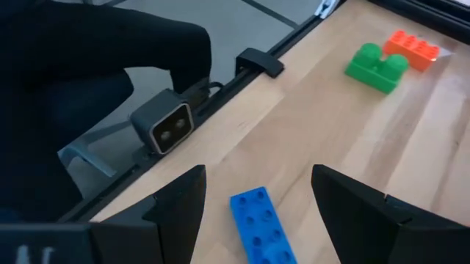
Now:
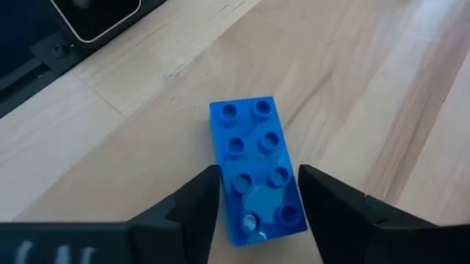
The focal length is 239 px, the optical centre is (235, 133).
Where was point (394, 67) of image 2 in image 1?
[351, 161]
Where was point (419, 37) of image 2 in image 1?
[370, 138]
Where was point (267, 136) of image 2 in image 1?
[263, 212]
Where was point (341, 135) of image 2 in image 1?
[313, 209]
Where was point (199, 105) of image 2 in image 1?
[224, 190]
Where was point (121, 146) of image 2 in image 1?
hidden
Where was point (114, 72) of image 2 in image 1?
[175, 169]
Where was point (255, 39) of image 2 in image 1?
[259, 145]
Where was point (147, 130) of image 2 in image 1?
hidden
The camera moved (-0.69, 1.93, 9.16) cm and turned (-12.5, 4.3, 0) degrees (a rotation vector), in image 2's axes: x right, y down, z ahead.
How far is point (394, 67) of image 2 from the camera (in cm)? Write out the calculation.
In image 1: (351, 161)
Lens distortion: small
With the camera's turn undone = (351, 161) rotated by (12.5, -4.3, 0) degrees = (329, 109)
Disparity in x = 329 − 394 = -65 px
Pixels from centre = 329 − 235 = 94 px
Depth = (focal length × move right − pixels from centre × move ahead) ÷ disparity = (239 × (-0.69) − 94 × 9.16) ÷ (-65) = (-164.91 − 861.04) ÷ (-65) = -1025.95 ÷ (-65) = 15.8 cm
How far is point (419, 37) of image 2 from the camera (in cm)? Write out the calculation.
In image 1: (370, 138)
Lens distortion: small
With the camera's turn undone = (370, 138) rotated by (12.5, -4.3, 0) degrees = (350, 86)
Disparity in x = 350 − 419 = -69 px
Pixels from centre = 350 − 235 = 115 px
Depth = (focal length × move right − pixels from centre × move ahead) ÷ disparity = (239 × (-0.69) − 115 × 9.16) ÷ (-69) = (-164.91 − 1053.4) ÷ (-69) = -1218.31 ÷ (-69) = 17.7 cm
